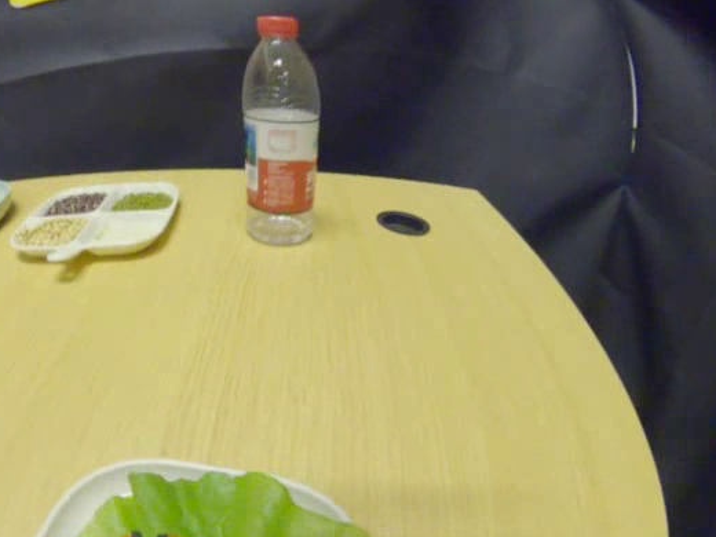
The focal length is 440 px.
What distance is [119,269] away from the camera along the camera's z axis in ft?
1.110

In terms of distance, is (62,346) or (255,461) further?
(62,346)

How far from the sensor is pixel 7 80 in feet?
1.714

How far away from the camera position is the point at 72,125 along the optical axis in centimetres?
60.2

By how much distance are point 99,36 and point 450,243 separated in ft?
2.035

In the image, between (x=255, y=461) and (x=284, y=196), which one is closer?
(x=255, y=461)

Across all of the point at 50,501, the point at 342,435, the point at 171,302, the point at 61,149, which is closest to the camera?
the point at 50,501

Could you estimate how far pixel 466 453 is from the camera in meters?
0.226

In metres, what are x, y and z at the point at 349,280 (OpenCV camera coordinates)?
(-0.008, 0.011, 0.371)

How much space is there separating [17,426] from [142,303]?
0.473 feet

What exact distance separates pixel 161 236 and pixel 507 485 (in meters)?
0.377

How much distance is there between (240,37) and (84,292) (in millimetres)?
534

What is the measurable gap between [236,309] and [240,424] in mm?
117

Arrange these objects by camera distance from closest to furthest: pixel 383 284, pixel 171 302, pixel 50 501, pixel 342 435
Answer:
pixel 50 501
pixel 342 435
pixel 171 302
pixel 383 284

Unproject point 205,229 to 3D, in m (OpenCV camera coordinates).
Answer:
(-0.148, -0.047, 0.422)

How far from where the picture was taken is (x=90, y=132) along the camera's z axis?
617 mm

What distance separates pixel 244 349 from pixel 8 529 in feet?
0.615

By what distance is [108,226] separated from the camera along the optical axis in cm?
37.7

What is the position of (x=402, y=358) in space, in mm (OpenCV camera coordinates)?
(32, 66, 291)

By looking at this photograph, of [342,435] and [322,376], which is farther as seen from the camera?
[322,376]

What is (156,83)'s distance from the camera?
23.81 inches

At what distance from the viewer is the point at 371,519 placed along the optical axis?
0.581ft

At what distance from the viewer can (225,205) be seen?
47.7 centimetres
